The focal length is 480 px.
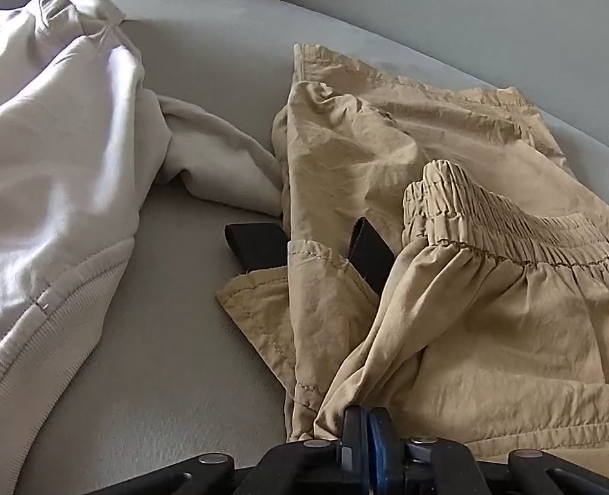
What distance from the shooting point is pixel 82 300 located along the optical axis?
149mm

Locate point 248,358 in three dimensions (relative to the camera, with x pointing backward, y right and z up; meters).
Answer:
(-0.166, -0.020, -0.039)

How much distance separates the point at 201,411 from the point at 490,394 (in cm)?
9.7

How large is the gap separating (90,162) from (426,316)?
0.14 m

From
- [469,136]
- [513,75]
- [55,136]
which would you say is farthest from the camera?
[513,75]

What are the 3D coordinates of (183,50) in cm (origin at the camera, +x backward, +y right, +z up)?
(-37.7, -10.4, 16.9)

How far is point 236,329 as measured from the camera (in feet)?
0.57

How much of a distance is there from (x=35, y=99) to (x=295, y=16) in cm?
38.7

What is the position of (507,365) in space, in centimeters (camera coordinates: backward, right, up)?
(-15.9, 7.3, -4.2)

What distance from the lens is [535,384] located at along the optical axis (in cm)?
14.9

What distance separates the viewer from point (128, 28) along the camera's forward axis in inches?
15.71

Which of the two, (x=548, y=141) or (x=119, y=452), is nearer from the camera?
(x=119, y=452)

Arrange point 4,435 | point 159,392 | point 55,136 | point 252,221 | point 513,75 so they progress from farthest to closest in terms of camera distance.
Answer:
point 513,75
point 252,221
point 55,136
point 159,392
point 4,435

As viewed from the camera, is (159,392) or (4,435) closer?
(4,435)

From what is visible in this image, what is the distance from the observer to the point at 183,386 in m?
0.15

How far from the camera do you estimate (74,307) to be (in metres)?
0.15

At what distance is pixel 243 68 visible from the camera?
37.1 cm

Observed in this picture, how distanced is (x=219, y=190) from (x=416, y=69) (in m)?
0.32

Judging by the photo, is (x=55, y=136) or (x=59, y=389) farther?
(x=55, y=136)

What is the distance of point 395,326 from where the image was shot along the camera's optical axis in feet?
0.50

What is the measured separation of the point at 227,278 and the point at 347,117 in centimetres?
14.8

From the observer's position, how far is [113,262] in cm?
16.4

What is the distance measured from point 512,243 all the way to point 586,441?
85mm
